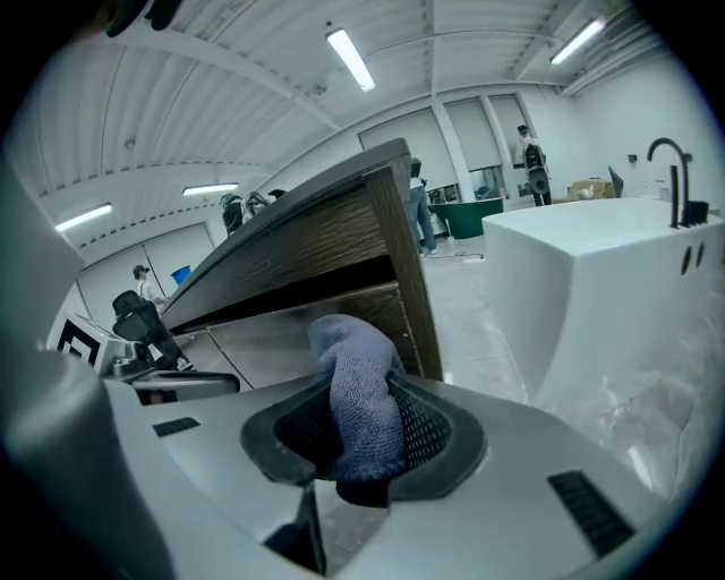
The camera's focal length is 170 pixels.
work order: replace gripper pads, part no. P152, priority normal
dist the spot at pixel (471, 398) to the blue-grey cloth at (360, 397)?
2.0 inches
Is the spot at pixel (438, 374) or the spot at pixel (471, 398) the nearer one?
The spot at pixel (471, 398)
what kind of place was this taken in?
it's a big white indoor room, like a workshop or lab, with a ribbed ceiling and strip lights.
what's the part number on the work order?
P152
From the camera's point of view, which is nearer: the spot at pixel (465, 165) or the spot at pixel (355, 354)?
The spot at pixel (355, 354)
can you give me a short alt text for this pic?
gripper holding a fuzzy cloth in a bright workspace
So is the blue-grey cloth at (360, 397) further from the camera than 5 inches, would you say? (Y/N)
N
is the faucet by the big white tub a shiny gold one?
no, the faucet is black.
